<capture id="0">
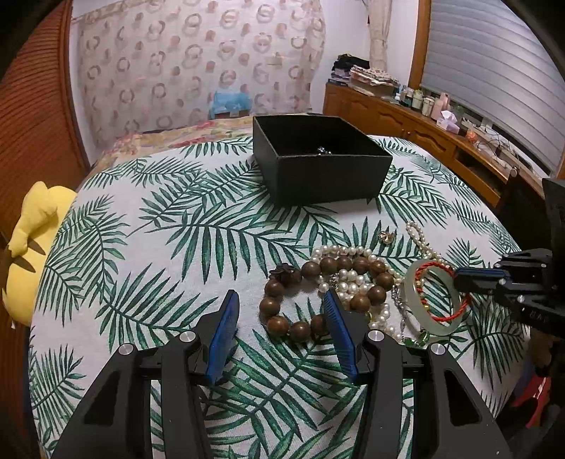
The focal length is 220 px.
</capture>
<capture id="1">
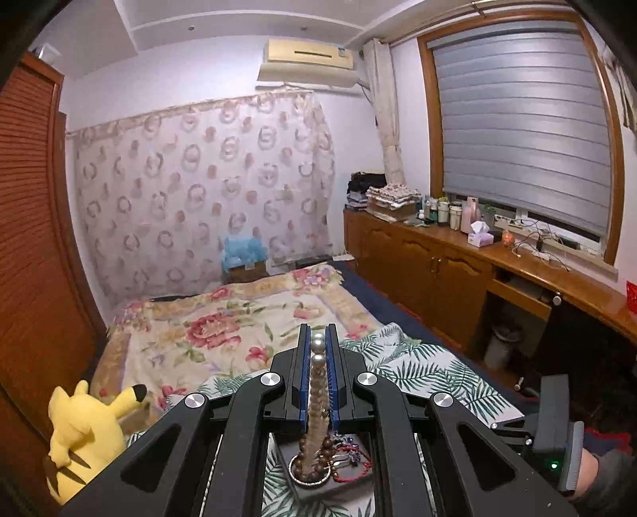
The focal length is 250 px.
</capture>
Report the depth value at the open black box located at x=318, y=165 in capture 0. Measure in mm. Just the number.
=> 183
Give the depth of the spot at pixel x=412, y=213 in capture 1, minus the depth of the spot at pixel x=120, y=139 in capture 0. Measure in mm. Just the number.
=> 767
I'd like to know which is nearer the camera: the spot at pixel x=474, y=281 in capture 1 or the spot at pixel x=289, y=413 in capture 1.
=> spot at pixel x=289, y=413 in capture 1
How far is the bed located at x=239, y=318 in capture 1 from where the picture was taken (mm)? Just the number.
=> 1133
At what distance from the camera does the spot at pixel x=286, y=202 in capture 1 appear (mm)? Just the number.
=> 2052
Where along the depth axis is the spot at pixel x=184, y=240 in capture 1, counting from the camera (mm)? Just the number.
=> 1790
